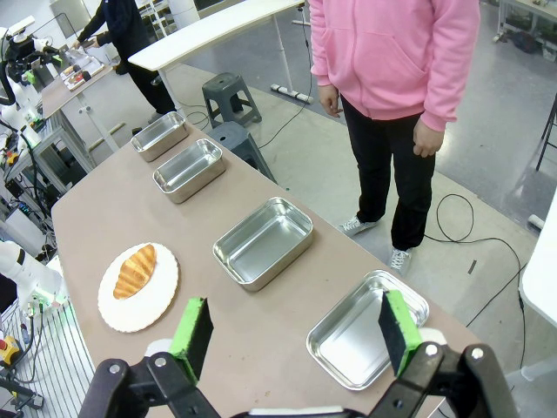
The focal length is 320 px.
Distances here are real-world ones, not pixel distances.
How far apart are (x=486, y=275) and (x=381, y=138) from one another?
89.4cm

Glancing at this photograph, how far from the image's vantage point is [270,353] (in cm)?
51.7

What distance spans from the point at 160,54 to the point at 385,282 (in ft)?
6.147

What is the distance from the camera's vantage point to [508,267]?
4.225ft

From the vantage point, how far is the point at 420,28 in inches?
23.31

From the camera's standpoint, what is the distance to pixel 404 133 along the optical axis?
905mm

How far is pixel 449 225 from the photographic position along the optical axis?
1.527 m

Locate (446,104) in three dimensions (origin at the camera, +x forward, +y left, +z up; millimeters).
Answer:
(680, -418, 278)

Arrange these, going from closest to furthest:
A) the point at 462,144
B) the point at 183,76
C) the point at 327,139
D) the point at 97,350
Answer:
the point at 97,350 → the point at 462,144 → the point at 327,139 → the point at 183,76

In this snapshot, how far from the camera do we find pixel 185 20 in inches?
122.39

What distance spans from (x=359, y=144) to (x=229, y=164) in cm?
57.8

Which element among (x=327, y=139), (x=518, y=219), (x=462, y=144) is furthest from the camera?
(x=327, y=139)

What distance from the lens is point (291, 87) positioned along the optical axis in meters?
2.562

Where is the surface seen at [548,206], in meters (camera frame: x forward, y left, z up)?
(1.393, -1.617, 0.050)

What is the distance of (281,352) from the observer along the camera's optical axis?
0.513 metres

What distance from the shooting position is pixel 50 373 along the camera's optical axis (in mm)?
707

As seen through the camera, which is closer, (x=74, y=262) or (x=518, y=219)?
(x=74, y=262)

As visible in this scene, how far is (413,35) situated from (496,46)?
3.244 metres

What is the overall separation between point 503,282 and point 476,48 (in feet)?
8.883

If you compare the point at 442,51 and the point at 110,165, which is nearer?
the point at 442,51

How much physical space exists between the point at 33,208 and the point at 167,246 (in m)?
2.209

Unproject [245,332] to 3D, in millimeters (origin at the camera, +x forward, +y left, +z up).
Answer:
(551, 61, -215)

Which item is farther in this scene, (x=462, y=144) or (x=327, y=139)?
(x=327, y=139)
